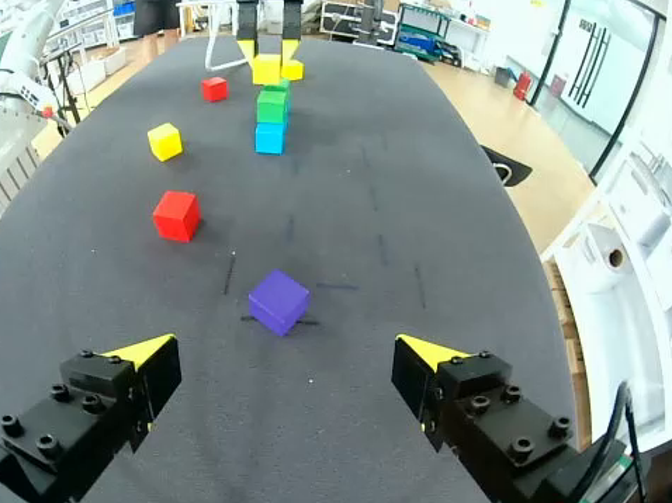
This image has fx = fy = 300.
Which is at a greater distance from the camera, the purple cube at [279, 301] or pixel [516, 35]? pixel [516, 35]
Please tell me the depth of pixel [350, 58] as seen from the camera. 23.3 in
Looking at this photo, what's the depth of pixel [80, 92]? 70.9 in
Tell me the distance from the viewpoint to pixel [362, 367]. 7.8 in
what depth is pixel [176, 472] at 5.1 in
